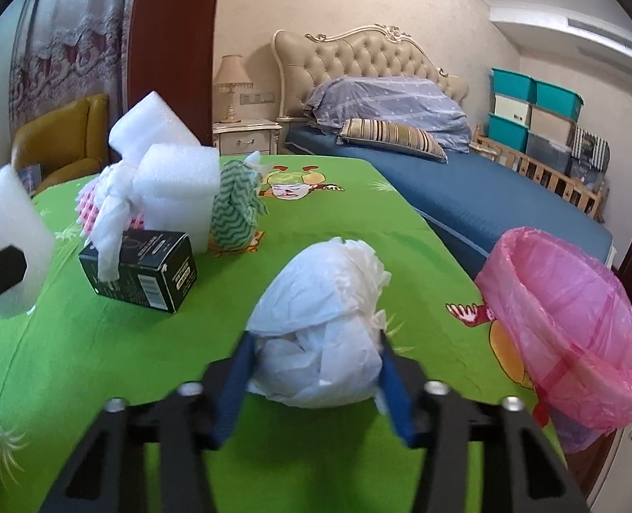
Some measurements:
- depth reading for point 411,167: 101cm.
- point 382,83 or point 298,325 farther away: Point 382,83.
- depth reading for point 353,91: 146cm.
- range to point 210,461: 9cm.
